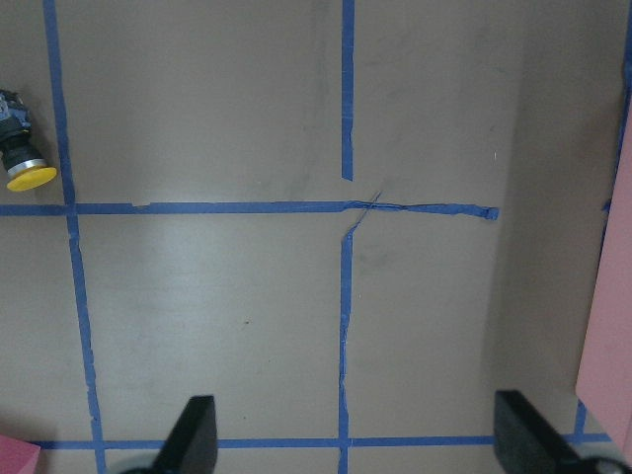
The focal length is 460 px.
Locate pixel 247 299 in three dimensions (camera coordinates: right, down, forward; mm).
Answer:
(-64, 56, 423)

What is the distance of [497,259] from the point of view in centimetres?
41.8

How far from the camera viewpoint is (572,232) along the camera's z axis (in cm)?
41.4

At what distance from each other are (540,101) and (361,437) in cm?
35.4

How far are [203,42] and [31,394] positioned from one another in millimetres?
368

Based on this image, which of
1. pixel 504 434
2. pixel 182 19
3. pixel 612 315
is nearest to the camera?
pixel 504 434

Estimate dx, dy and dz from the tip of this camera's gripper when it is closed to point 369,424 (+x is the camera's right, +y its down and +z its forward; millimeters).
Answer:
(40, 126, 293)

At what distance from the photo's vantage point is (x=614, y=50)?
1.245 ft

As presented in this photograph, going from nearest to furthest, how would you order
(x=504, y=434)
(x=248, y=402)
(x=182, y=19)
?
(x=504, y=434) < (x=182, y=19) < (x=248, y=402)

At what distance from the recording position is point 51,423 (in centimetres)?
44.9

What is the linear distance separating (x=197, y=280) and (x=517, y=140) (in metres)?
0.309

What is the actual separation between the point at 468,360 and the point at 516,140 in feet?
0.685

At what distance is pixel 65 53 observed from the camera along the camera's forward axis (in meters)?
0.375

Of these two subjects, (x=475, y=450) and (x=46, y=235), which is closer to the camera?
(x=46, y=235)

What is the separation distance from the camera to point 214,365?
0.437 metres

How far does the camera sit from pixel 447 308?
1.405 feet

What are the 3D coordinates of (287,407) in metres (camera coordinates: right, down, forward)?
(-0.029, 0.165, 0.448)

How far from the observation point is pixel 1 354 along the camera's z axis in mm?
432

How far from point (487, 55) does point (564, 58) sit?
6.5 centimetres

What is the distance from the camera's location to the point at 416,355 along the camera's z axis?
0.438m

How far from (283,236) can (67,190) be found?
193 mm

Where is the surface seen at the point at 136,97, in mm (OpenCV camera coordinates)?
(-151, -118, 383)

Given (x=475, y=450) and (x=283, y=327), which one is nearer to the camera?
(x=283, y=327)

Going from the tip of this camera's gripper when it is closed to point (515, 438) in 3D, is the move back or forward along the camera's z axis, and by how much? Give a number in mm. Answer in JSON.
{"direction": "back", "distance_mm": 31}

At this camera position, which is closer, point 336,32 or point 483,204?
point 336,32

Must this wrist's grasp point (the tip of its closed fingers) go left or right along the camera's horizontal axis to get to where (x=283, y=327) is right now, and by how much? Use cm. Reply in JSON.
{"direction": "left", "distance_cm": 4.3}

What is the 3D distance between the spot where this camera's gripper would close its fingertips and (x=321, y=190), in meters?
0.262
